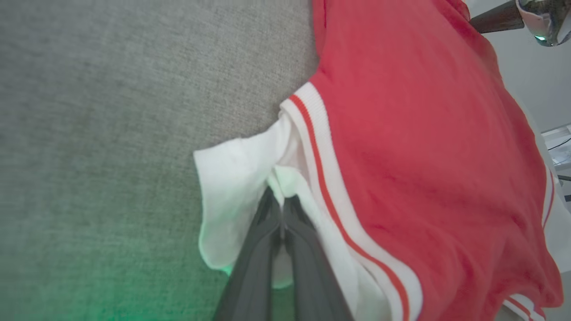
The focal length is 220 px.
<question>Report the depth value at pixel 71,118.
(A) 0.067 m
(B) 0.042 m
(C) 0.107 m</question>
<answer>(A)</answer>
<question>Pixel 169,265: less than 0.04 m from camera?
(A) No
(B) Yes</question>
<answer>(A)</answer>
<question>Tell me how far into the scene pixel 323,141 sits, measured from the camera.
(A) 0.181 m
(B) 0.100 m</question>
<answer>(B)</answer>
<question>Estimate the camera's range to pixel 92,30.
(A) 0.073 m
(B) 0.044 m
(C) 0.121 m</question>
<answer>(A)</answer>
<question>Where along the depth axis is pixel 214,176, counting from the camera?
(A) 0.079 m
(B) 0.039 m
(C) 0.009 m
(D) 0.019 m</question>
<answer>(A)</answer>
